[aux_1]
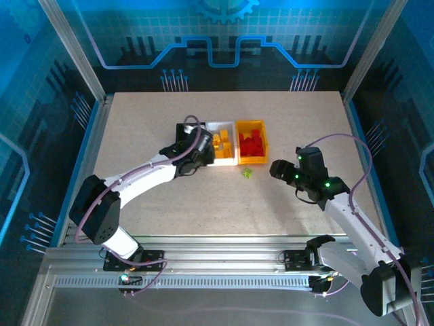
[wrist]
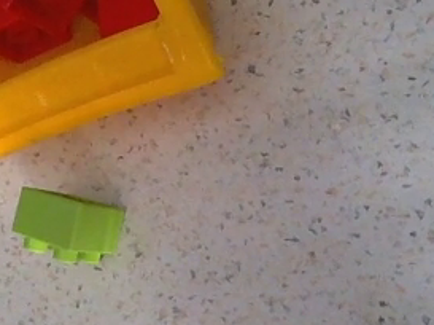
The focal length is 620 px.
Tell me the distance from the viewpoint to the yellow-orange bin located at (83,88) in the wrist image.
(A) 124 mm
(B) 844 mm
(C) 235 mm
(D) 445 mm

C

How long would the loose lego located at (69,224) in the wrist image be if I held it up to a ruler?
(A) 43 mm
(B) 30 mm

A

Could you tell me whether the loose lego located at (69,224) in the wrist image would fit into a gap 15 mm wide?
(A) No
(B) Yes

A

